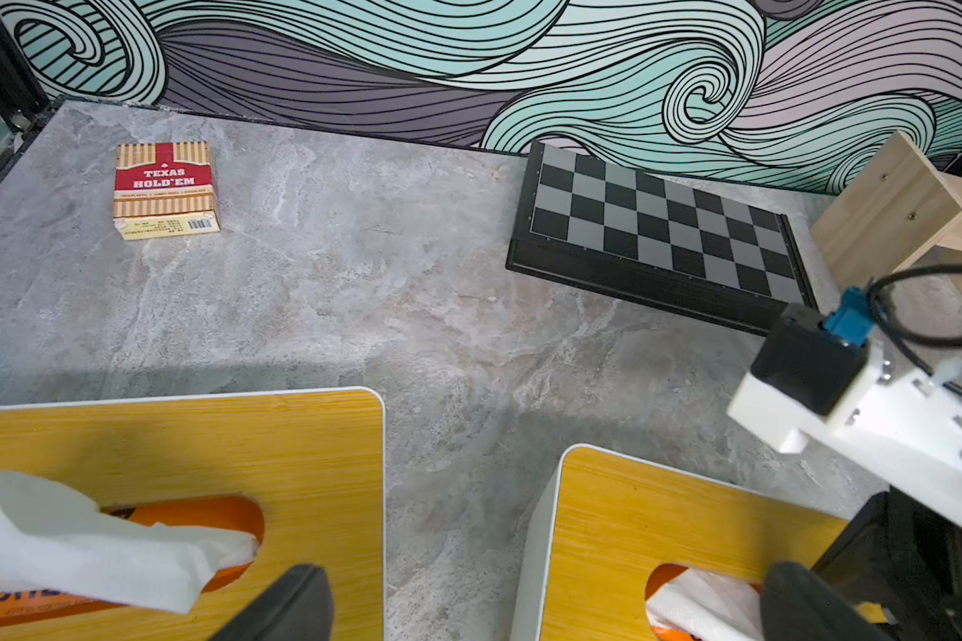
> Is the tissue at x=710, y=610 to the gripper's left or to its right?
right
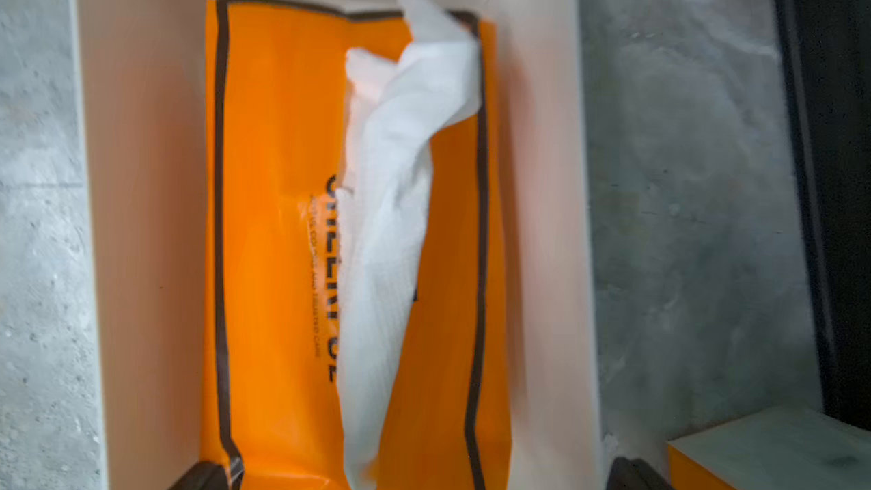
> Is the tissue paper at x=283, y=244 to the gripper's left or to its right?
left
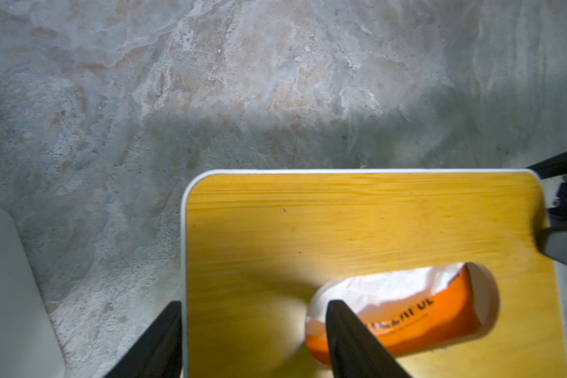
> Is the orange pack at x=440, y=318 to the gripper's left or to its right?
right
